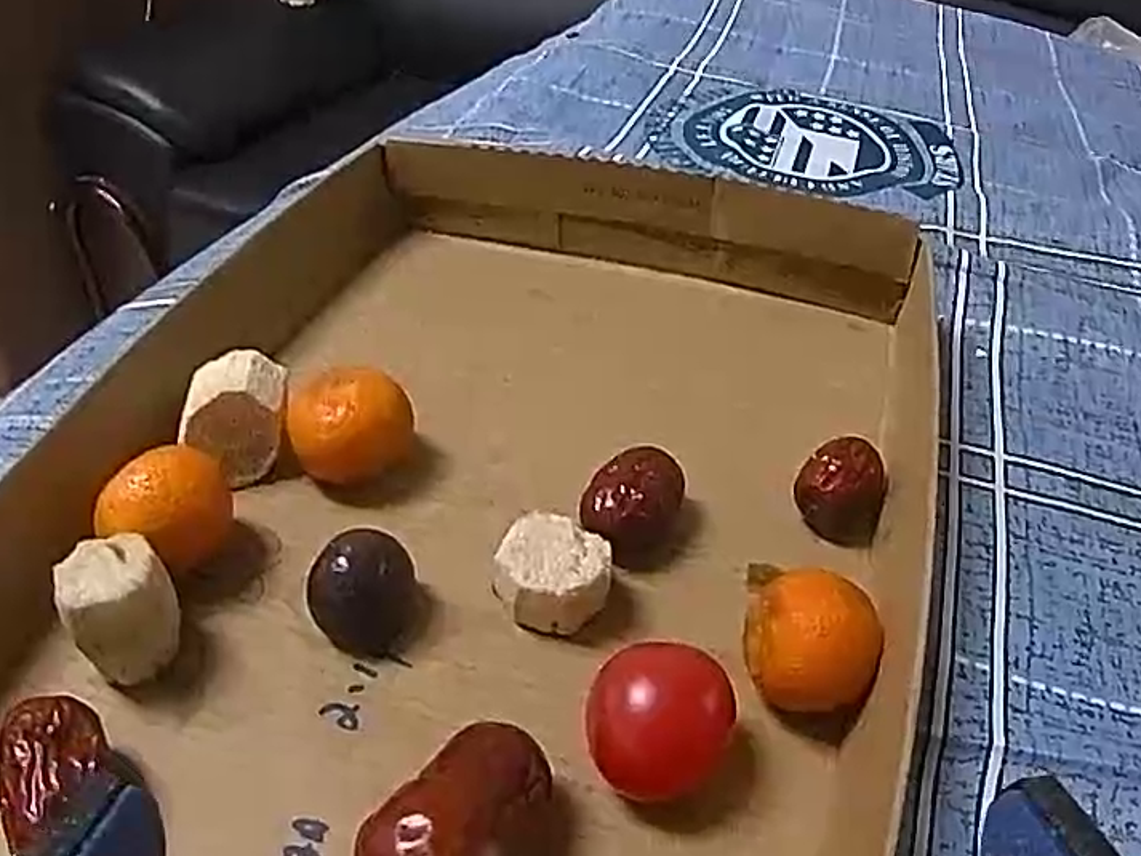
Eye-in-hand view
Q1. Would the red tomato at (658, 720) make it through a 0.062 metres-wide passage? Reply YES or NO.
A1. YES

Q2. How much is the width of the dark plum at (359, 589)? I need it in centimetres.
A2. 2.7 centimetres

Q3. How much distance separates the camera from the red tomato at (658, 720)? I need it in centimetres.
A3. 18.2 centimetres

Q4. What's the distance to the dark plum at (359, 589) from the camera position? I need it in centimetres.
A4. 21.1 centimetres

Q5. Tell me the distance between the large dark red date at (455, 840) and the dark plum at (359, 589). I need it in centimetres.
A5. 6.9 centimetres

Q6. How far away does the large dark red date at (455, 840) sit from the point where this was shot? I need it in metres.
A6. 0.159 metres

